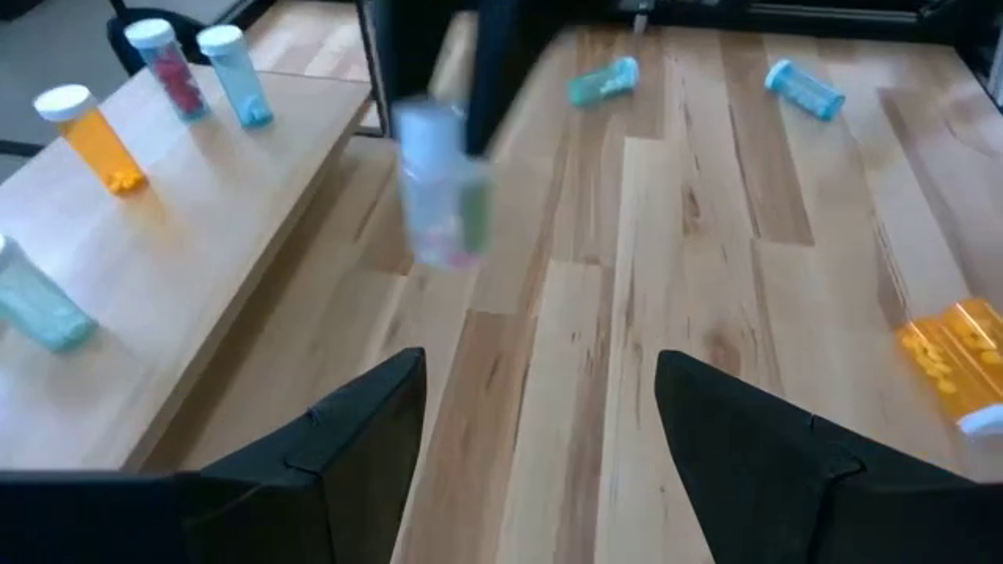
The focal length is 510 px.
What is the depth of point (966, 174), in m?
0.382
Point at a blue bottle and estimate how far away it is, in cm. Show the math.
Location: (792, 83)
Endpoints: (771, 70), (836, 111)
Size in pixels = √((836 - 771)² + (111 - 70)²) = 77 px
Real size ≈ 6.4 cm
Depth = focal length · real size / size in pixels = 510 · 6.4 / 77 = 42.4 cm
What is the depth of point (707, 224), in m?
0.354
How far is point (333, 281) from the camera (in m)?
0.327
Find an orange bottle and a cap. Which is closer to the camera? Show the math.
Orange bottle: pixel (68, 108), depth ≈ 27.3 cm
Cap: pixel (221, 38), depth ≈ 31.8 cm
Comparison: 27.3 < 31.8
Answer: orange bottle
